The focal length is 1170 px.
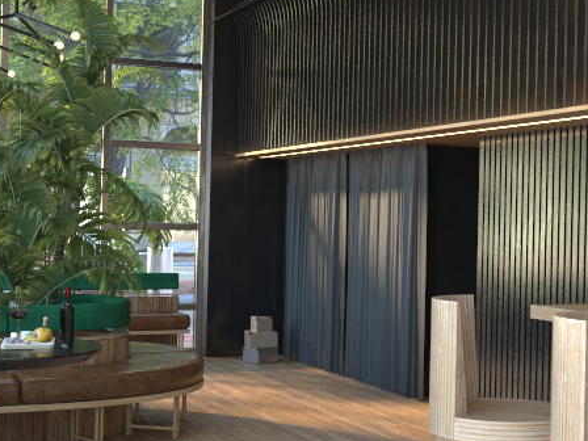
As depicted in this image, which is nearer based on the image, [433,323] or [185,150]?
[433,323]

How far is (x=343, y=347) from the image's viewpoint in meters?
10.5

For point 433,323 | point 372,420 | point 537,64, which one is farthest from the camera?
point 372,420

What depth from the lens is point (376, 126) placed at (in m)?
8.89

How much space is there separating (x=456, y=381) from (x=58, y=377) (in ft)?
11.2

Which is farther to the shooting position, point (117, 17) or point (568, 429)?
point (117, 17)

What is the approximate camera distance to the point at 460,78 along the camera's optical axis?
7661mm

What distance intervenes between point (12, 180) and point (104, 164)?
3.66 metres

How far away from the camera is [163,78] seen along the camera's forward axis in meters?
12.0

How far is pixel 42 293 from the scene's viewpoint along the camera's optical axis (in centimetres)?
789

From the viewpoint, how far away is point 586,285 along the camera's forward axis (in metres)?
7.07

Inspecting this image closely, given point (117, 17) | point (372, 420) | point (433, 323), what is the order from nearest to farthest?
point (433, 323), point (372, 420), point (117, 17)

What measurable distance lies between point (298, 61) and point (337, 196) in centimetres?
128

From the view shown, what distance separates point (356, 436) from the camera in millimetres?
7556

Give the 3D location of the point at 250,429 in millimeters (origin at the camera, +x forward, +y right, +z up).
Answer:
(7791, -281, -1383)

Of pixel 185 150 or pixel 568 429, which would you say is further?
pixel 185 150

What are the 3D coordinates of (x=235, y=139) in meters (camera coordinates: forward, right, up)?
(12.00, -0.58, 0.82)

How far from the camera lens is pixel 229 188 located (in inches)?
472

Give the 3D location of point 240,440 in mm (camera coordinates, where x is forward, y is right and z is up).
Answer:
(7420, -324, -1382)

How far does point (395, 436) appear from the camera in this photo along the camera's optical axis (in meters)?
7.56

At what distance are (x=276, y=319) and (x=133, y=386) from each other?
516 cm

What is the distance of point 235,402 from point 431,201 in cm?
220

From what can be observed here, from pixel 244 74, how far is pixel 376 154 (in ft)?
7.93
